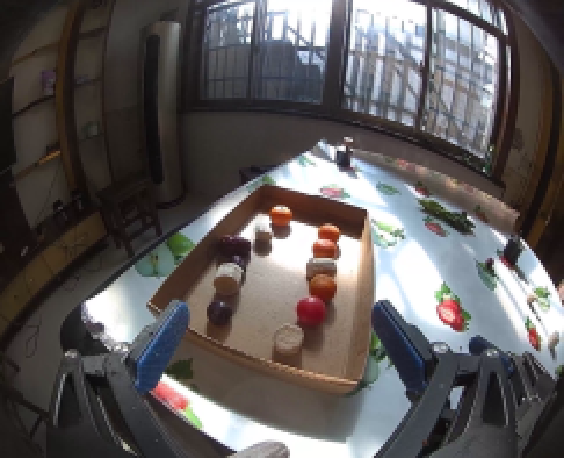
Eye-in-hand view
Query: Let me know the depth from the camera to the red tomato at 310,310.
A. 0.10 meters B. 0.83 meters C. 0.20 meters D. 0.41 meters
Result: C.
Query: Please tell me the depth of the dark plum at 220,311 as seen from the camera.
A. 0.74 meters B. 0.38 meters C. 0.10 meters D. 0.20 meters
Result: D.
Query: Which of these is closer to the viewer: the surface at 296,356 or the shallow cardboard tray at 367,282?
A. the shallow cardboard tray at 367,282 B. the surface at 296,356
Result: B.
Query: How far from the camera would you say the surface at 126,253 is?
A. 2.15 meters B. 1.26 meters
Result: B.
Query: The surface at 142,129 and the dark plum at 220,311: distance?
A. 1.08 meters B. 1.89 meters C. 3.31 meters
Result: B.
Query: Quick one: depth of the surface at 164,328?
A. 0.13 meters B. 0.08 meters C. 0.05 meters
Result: B.
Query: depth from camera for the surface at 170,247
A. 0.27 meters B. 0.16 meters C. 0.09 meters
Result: A.
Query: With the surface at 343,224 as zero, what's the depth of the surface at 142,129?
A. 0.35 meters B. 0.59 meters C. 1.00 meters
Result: C.
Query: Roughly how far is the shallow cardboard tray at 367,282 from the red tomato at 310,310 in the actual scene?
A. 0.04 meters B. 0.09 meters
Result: B.
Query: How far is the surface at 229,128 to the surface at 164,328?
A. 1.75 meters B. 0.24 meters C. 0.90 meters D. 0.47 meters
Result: A.
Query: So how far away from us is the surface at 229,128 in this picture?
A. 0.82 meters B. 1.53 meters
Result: B.
